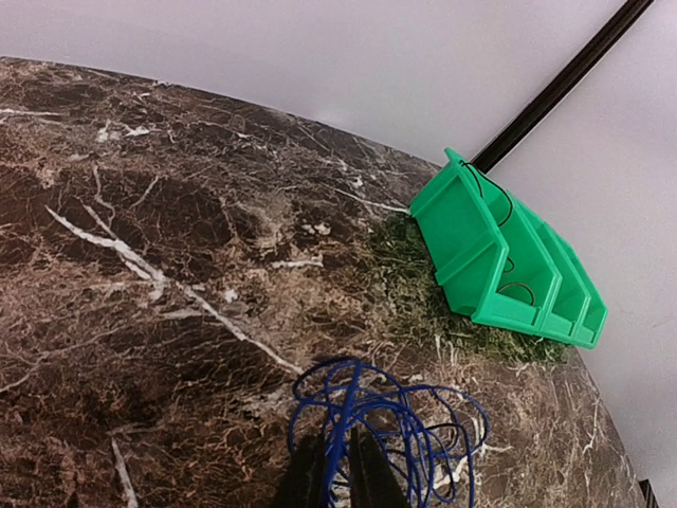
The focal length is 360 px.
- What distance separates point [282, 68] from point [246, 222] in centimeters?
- 22.7 centimetres
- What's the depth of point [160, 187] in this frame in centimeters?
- 20.8 centimetres
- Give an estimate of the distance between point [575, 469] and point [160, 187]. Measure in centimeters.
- 46.6 centimetres
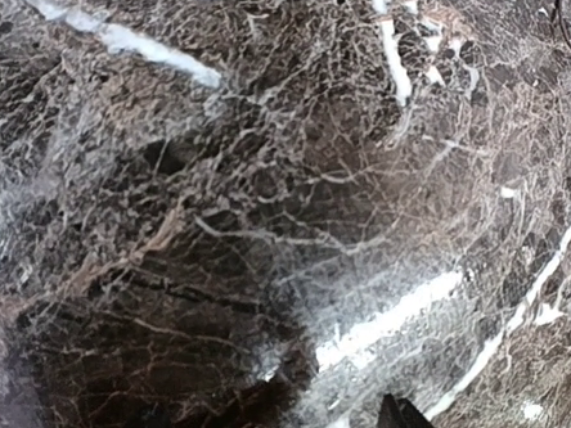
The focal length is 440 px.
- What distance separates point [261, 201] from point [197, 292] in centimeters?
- 2.7 centimetres
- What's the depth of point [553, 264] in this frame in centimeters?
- 15.1 centimetres
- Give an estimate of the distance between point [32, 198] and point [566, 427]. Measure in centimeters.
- 23.2 centimetres
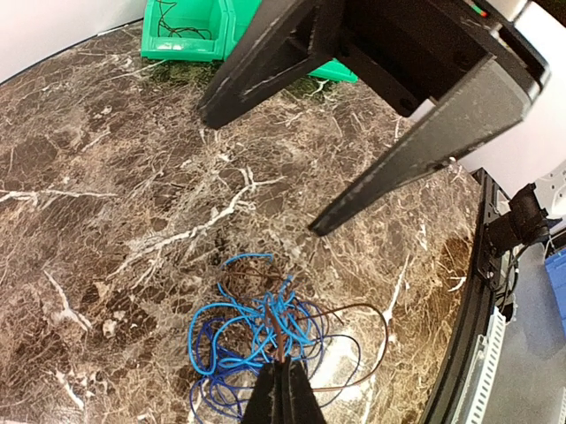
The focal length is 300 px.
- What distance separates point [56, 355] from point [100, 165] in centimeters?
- 19.8 centimetres
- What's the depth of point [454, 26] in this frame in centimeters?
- 7.0 centimetres
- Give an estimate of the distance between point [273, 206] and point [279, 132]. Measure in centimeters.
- 11.7 centimetres
